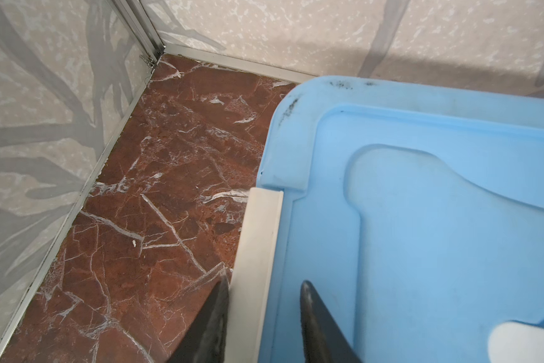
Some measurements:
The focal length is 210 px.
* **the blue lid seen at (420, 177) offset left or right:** right 3.2 inches
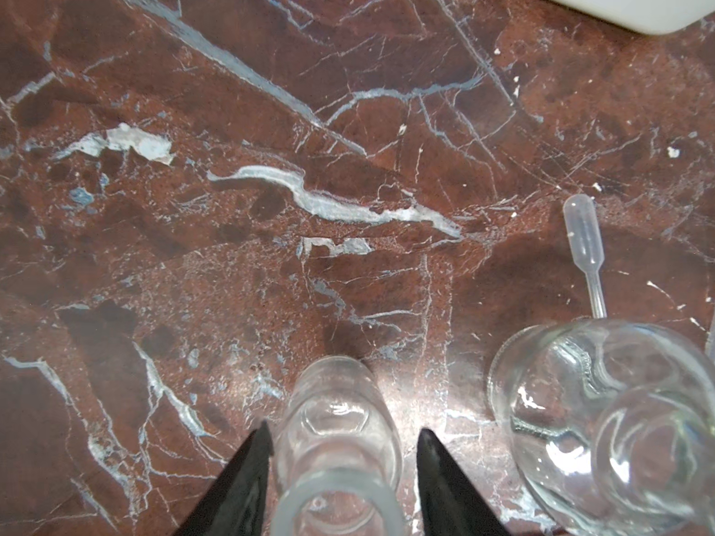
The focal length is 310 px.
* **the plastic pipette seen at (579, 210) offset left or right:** right 4.5 inches
